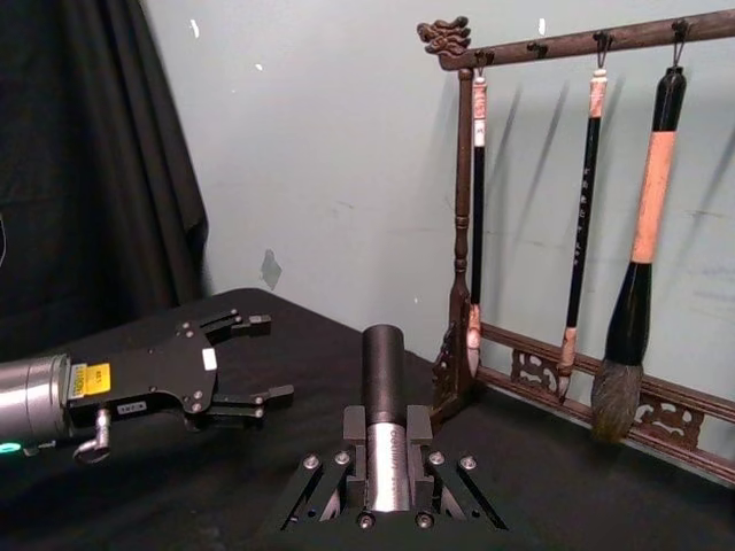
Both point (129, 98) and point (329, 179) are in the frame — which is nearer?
point (329, 179)

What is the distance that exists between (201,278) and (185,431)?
25.02 inches

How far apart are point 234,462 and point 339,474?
33.9 cm

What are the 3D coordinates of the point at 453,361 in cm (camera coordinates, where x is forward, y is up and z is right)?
(44.2, -8.4, 8.6)

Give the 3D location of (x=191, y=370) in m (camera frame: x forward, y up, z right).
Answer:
(0.331, -0.070, -0.128)

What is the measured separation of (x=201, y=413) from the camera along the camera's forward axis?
1.013 feet

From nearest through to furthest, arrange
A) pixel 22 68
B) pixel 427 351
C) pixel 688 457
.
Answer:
pixel 688 457 < pixel 427 351 < pixel 22 68

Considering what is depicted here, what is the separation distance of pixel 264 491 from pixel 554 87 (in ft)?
1.386

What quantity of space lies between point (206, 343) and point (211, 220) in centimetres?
62.7

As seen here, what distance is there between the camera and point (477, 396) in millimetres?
492

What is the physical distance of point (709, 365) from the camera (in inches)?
13.68

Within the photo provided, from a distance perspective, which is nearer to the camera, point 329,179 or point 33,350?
point 329,179

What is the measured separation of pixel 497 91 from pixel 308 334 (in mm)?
411

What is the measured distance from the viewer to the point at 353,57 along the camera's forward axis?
1.726 ft

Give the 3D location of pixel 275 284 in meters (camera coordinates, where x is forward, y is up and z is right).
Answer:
(0.817, -0.015, -0.162)

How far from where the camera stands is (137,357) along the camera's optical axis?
33.4cm

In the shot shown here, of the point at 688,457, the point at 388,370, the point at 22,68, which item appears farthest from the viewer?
the point at 22,68

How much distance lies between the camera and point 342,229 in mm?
633

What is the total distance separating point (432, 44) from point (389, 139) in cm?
15.9

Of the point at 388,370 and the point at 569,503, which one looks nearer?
the point at 388,370

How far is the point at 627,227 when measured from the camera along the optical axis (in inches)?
14.29

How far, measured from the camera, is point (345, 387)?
530mm

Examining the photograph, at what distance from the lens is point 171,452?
444 mm
